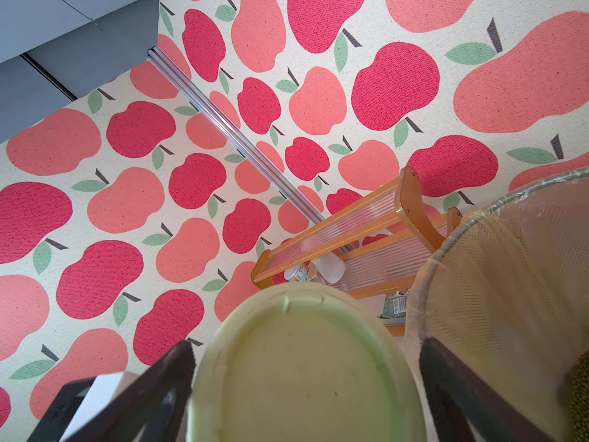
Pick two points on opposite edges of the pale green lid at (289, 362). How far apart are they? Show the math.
Real span ≈ 7.4 cm
Opposite edges: (201, 362), (406, 362)
Span in the image = 406 - 201 = 205 px
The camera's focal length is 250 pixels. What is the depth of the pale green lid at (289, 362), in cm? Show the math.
Distance from the camera = focal length · real span / span in the image = 250 · 7.4 / 205 = 9.0 cm
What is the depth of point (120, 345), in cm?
62.1
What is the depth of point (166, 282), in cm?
69.5
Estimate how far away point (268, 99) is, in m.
0.701
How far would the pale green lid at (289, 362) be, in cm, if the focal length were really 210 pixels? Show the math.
Distance from the camera = focal length · real span / span in the image = 210 · 7.4 / 205 = 7.6 cm
